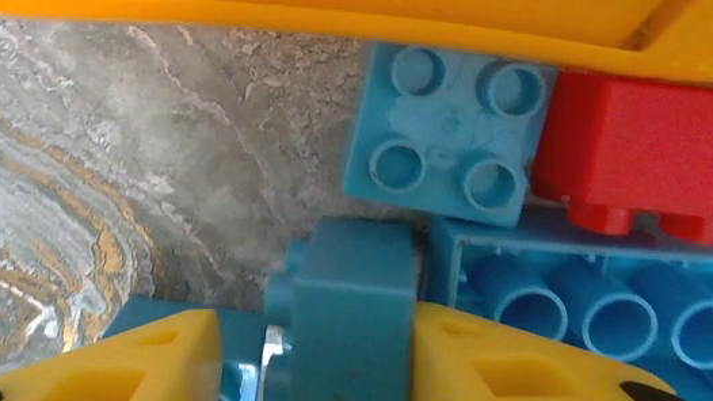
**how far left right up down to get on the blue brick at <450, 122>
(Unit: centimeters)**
right 2.4 centimetres; up 3.5 centimetres

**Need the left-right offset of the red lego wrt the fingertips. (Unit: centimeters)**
right 4.8 centimetres

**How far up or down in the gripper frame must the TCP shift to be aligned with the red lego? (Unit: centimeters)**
up 3.6 centimetres

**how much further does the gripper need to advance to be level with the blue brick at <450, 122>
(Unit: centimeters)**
roughly 1.2 centimetres

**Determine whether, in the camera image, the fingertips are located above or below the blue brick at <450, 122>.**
below

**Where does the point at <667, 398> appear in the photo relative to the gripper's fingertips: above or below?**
below

